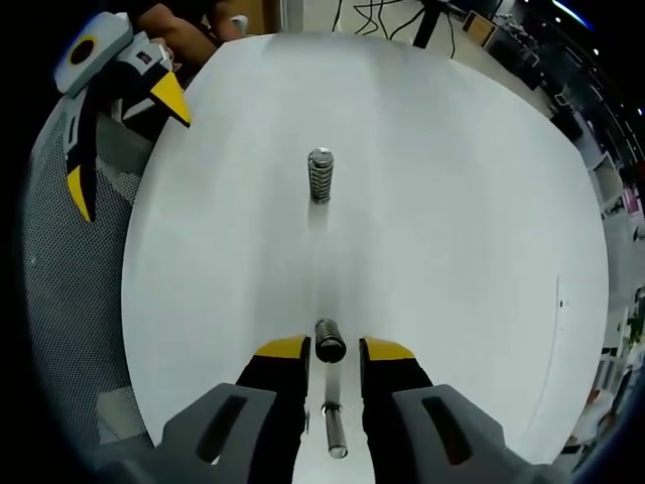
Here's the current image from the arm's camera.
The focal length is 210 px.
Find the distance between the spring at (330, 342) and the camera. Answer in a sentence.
The distance between the lens and the spring at (330, 342) is 102 mm.
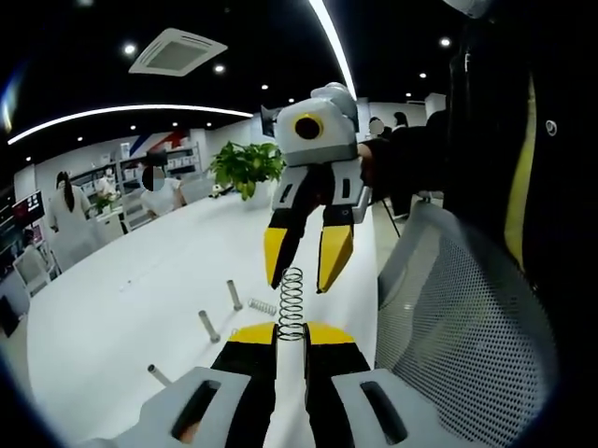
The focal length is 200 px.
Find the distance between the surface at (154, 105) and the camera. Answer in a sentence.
The distance between the lens and the surface at (154, 105) is 2643 mm.
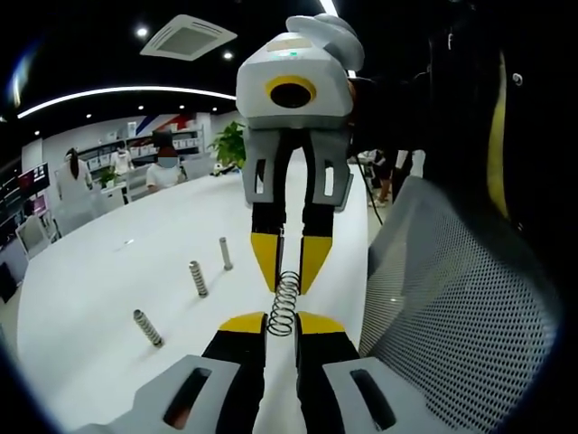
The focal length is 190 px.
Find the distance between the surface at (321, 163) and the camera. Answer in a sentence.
The distance between the lens and the surface at (321, 163) is 134 mm.
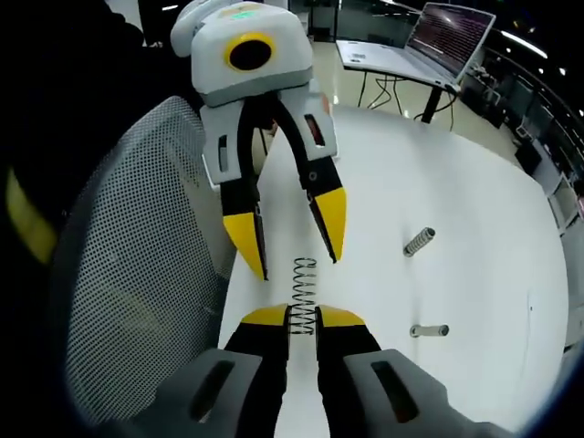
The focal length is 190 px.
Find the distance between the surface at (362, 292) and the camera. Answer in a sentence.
The distance between the lens and the surface at (362, 292) is 201 mm.
